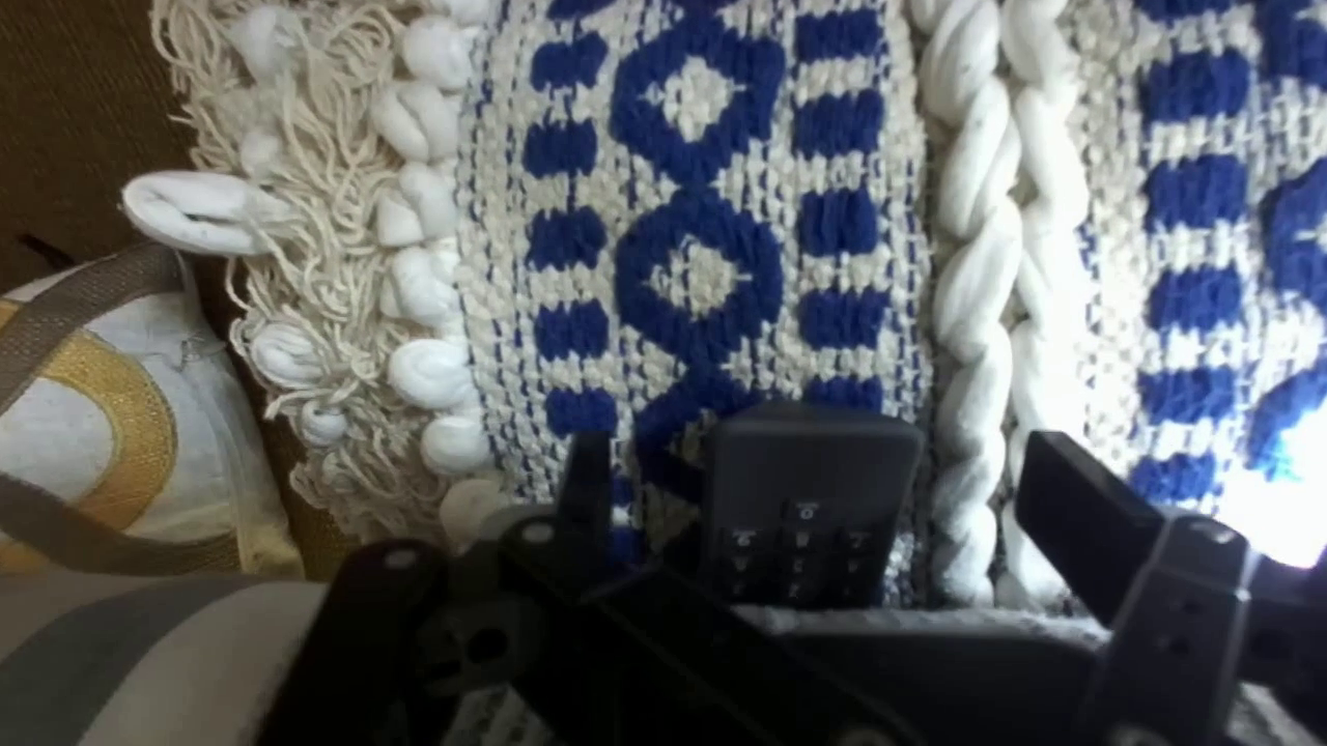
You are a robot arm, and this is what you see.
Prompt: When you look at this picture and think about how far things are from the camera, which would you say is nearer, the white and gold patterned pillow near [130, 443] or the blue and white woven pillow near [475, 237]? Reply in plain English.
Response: Comparing how far the white and gold patterned pillow near [130, 443] and the blue and white woven pillow near [475, 237] are from the camera, the nearer is the blue and white woven pillow.

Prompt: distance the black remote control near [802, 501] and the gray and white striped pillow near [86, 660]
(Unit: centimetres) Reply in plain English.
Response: The 3D distance between the black remote control near [802, 501] and the gray and white striped pillow near [86, 660] comes to 13.8 centimetres.

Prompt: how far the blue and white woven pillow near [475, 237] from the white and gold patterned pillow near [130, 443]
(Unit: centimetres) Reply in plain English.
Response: The distance separating the blue and white woven pillow near [475, 237] and the white and gold patterned pillow near [130, 443] is roughly 22.0 centimetres.

